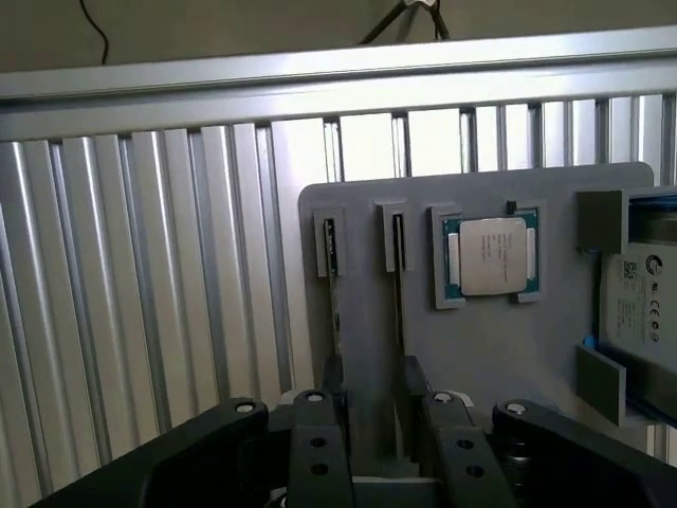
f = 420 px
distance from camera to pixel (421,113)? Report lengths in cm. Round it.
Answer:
24 cm
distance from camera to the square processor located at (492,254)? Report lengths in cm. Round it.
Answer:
23 cm
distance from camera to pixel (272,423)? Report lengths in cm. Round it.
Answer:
10 cm
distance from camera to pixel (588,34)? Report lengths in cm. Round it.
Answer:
24 cm
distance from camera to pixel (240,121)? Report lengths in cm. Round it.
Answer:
24 cm
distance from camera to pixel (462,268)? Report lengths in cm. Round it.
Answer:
23 cm
